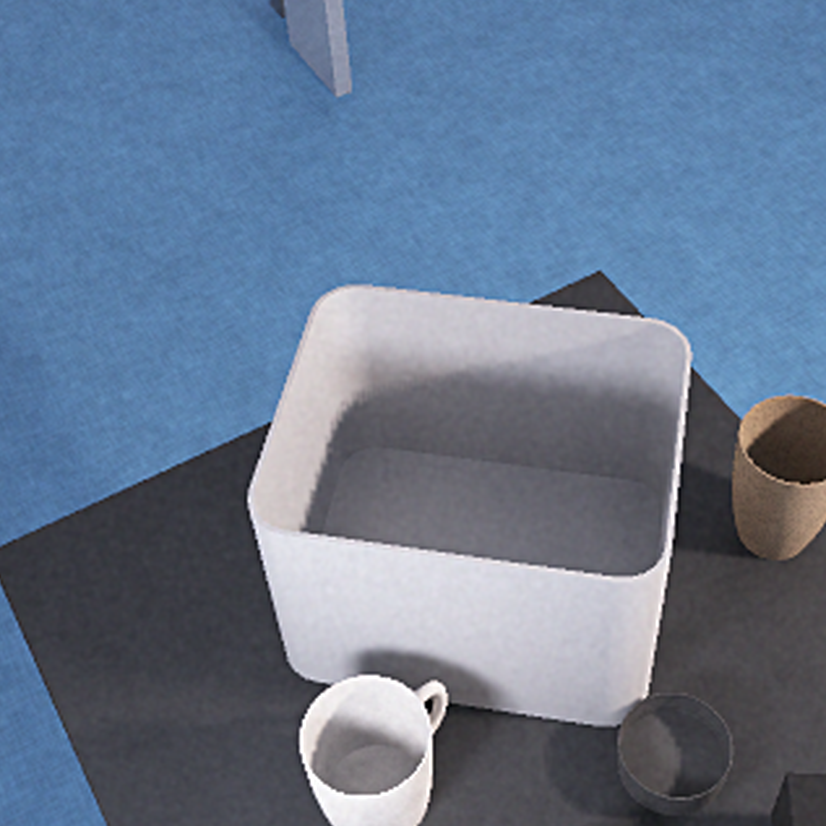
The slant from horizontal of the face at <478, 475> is 1 deg.
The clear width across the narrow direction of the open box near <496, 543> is 233 millimetres.
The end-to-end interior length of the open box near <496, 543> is 288 millimetres.
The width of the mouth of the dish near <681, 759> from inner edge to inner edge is 83 millimetres.
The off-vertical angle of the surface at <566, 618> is 0 deg.
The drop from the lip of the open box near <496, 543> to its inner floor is 208 millimetres.
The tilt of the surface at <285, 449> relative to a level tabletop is 90 deg.
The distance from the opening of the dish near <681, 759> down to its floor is 27 millimetres.
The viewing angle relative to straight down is 39 deg.
